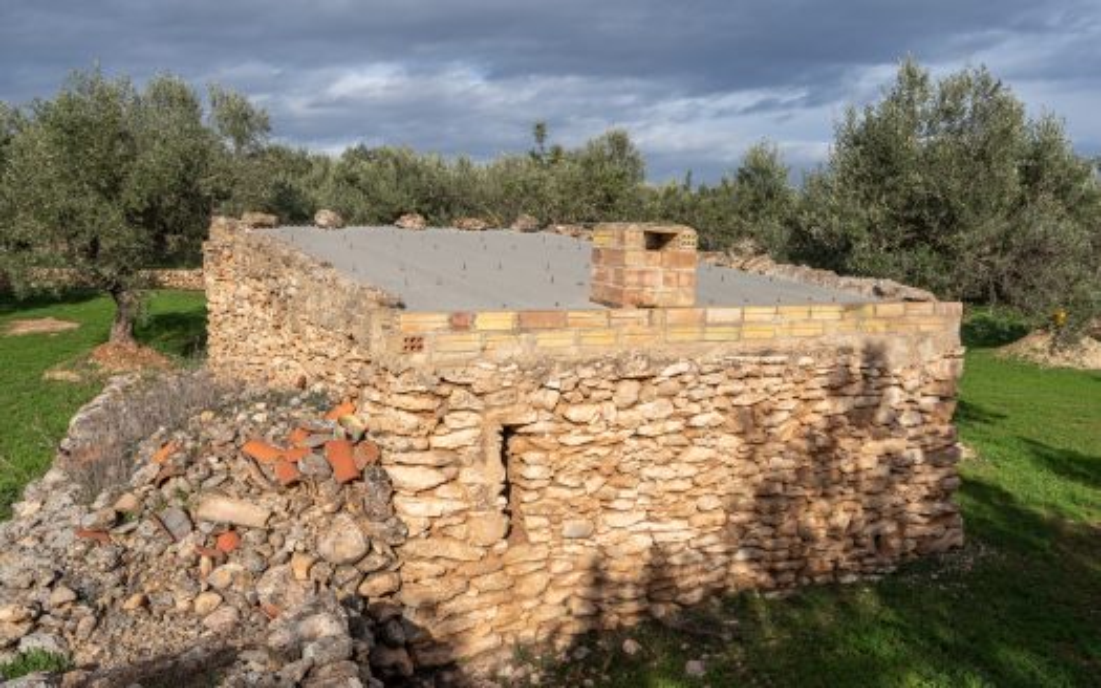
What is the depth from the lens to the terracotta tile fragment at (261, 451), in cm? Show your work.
Edge pixels: (243, 444), (279, 458)
Real span parallel to the image plane: about 35.3 cm
Span in the image = sqrt((279 - 243)^2 + (458 - 444)^2) = 39 px
Focal length: about 780 px
Distance from the camera = focal length * real span / span in the image = 780 * 35.3 / 39 = 706.0 cm
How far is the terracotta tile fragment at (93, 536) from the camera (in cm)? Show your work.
Edge pixels: (77, 535), (110, 538)
Real span parallel to the image plane: about 27.7 cm
Span in the image = sqrt((110 - 77)^2 + (538 - 535)^2) = 33 px
Distance from the camera = focal length * real span / span in the image = 780 * 27.7 / 33 = 654.7 cm
